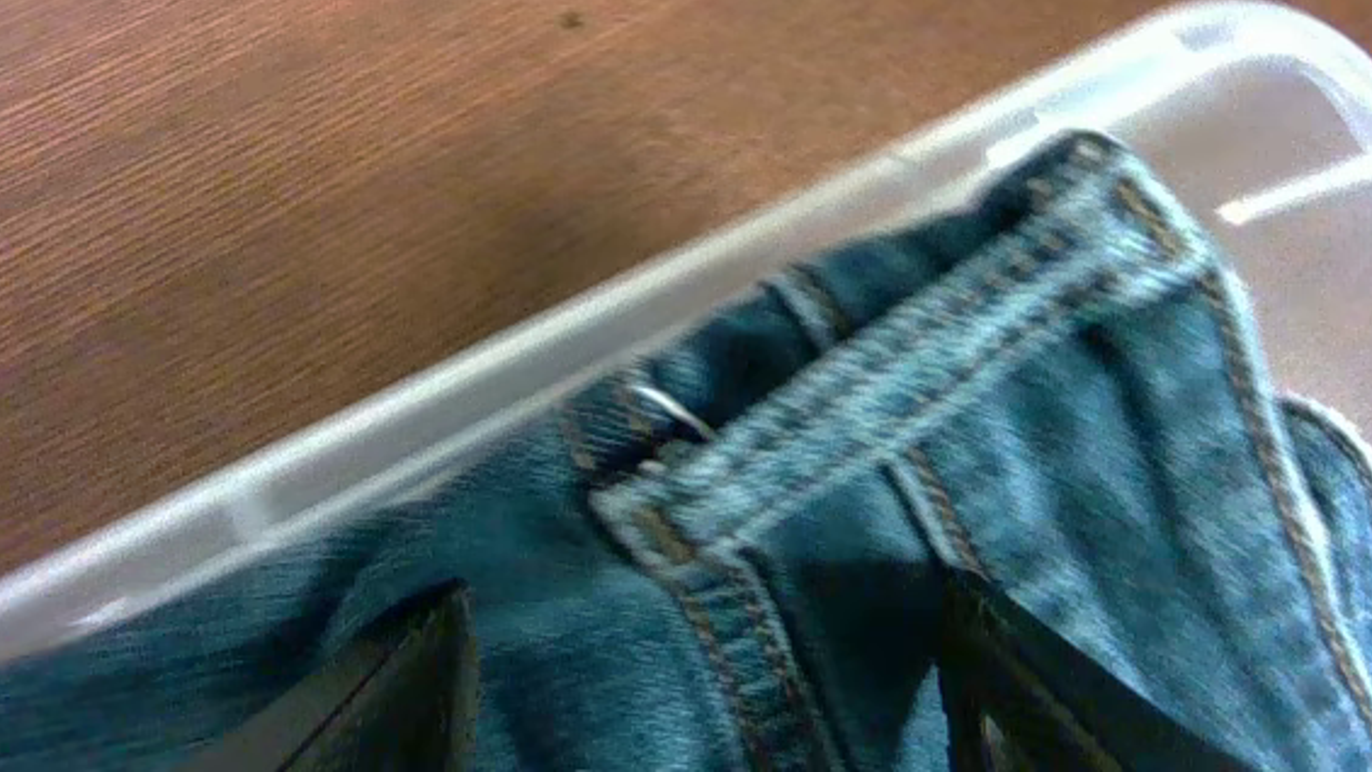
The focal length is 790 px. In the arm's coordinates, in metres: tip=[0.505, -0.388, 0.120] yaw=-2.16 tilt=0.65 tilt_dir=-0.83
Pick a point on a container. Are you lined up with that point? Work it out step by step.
Container: pixel (1251, 103)
Going straight down, the gripper lands at: (626, 536)
Error right in the image ~ 0.220 m
Error up in the image ~ 0.148 m
Image right, in the arm's axes = (cos(yaw), sin(yaw)) = (cos(-2.16), sin(-2.16)) = (-0.556, -0.831)
Image up, in the arm's axes = (-sin(yaw), cos(yaw)) = (0.831, -0.556)
Move = error right * image right + error up * image up = 0.220 * (-0.556, -0.831) + 0.148 * (0.831, -0.556) = (0.001, -0.265) m
Goal = tip + move = (0.505, -0.388) + (0.001, -0.265) = (0.506, -0.653) m
Distance to move = sqrt(0.001**2 + (-0.265)**2) = 0.265 m
Lined up (within 0.02 m)? 0.265 >= 0.02, so no
